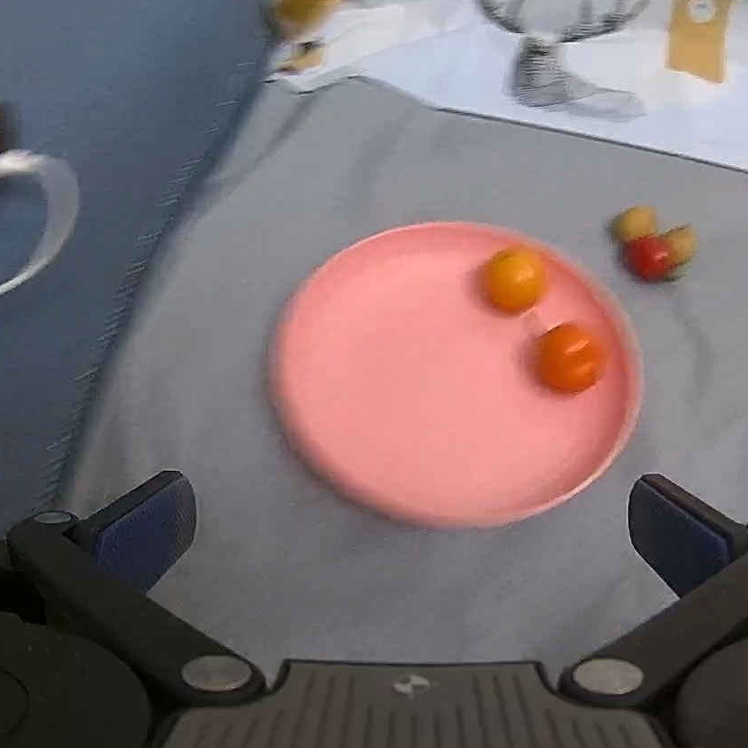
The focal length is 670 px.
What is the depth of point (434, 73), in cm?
56.6
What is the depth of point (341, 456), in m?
0.339
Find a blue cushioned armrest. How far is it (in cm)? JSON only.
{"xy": [133, 47], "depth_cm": 37.1}
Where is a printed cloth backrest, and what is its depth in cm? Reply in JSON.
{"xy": [704, 15], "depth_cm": 57.6}
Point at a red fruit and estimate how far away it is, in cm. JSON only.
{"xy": [650, 257], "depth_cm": 43.3}
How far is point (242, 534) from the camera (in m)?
0.317
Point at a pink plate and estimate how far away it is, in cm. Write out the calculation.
Position in the image: (399, 437)
Edge pixels: (268, 368), (641, 382)
Size in pixels = √((641 − 268)² + (382 − 368)²) = 373 px
True size ≈ 20.6 cm
Distance from the camera = focal length × true size / size in pixels = 670 × 20.6 / 373 = 37.0 cm
